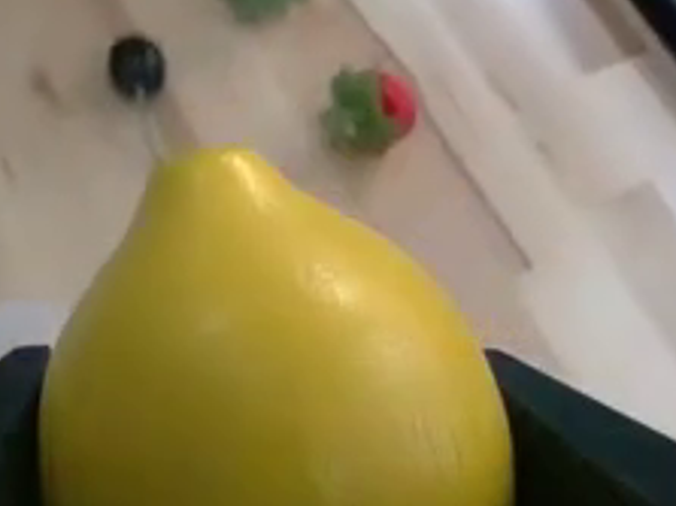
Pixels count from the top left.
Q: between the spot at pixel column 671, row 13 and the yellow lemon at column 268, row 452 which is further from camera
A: spot at pixel column 671, row 13
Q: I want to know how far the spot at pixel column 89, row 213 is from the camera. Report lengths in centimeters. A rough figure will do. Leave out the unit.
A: 37
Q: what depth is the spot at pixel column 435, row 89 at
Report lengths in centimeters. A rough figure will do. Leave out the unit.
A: 45
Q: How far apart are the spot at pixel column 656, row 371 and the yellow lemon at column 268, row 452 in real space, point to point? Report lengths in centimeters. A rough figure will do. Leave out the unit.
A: 36
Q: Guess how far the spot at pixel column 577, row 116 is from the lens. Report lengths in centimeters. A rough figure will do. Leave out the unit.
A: 46
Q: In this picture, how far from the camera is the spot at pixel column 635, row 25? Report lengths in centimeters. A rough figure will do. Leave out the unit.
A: 49
